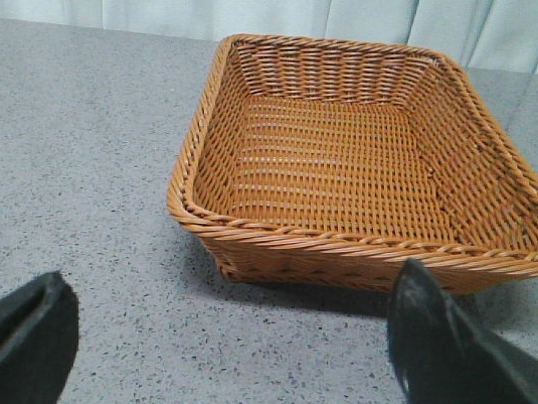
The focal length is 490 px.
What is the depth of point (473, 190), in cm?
37.9
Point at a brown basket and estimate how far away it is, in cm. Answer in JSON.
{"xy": [366, 155], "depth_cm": 45.7}
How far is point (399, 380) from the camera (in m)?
0.099
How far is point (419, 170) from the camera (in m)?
0.443
